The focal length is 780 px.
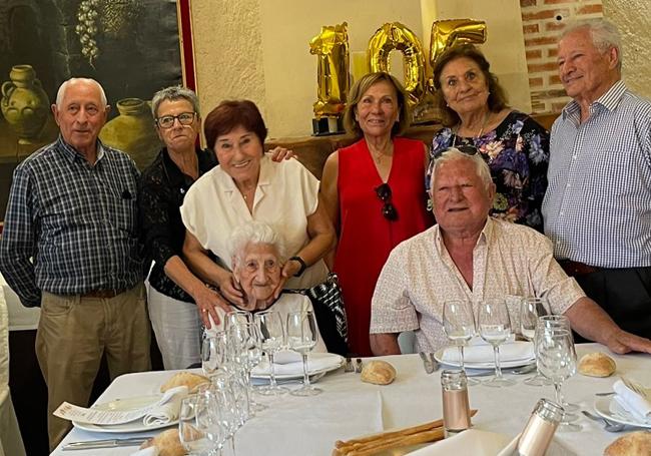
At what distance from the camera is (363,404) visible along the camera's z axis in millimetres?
1866

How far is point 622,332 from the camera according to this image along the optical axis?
2.12 m

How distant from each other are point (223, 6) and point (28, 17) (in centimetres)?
113

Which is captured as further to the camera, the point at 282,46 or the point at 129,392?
the point at 282,46

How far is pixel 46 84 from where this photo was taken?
15.1ft

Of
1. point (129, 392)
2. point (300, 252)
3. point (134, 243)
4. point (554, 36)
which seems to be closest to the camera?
point (129, 392)

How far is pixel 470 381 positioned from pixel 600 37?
5.21ft

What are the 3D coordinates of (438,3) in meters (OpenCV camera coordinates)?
(0.65, -1.30, 4.55)

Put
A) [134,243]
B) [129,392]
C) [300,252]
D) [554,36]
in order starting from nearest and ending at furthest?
[129,392]
[300,252]
[134,243]
[554,36]

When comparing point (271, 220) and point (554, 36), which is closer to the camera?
point (271, 220)

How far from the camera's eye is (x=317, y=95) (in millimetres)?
4570

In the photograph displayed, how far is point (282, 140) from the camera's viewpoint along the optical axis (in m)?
4.50

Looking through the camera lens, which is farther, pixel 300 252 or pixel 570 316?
pixel 300 252

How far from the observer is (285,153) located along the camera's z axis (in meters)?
3.01

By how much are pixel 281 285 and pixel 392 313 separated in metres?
0.38

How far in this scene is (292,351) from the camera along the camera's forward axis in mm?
2117

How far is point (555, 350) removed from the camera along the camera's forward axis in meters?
1.63

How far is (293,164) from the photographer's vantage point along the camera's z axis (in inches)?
117

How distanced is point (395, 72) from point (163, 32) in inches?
54.6

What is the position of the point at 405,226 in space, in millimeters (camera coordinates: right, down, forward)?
(329, -4, 3240)

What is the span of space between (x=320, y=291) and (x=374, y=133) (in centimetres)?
85

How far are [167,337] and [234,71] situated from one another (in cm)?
212

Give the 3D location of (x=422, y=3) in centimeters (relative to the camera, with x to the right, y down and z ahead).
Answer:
(57, -133, 464)
